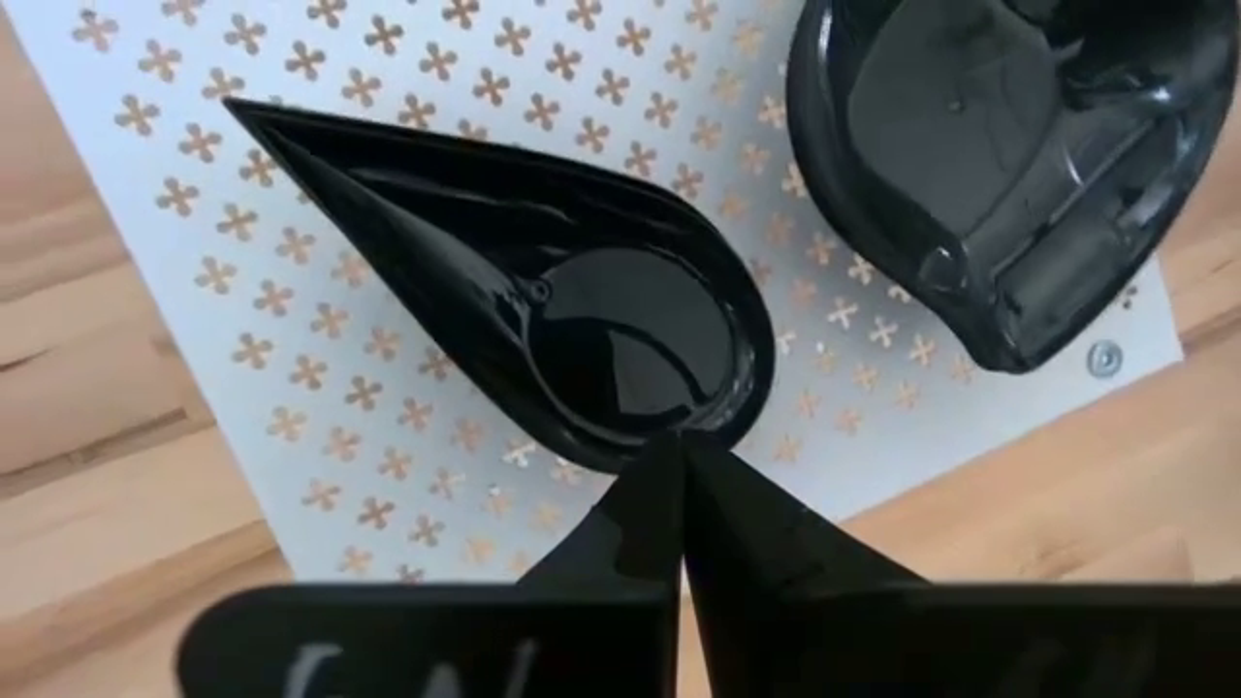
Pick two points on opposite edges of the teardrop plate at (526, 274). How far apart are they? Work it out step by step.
Actual span ≈ 4.1 cm
Edge pixels: (425, 326), (586, 166)
Span in pixels = √((586 - 425)² + (326 - 166)²) = 227 px
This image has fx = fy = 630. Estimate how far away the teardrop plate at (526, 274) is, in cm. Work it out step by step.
Distance from the camera = focal length × actual span / span in pixels = 630 × 4.1 / 227 = 11.4 cm
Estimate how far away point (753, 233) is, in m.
0.139
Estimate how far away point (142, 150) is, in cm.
11.8
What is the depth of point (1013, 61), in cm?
11.4
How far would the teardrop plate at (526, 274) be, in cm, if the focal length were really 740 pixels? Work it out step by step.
Distance from the camera = focal length × actual span / span in pixels = 740 × 4.1 / 227 = 13.4 cm
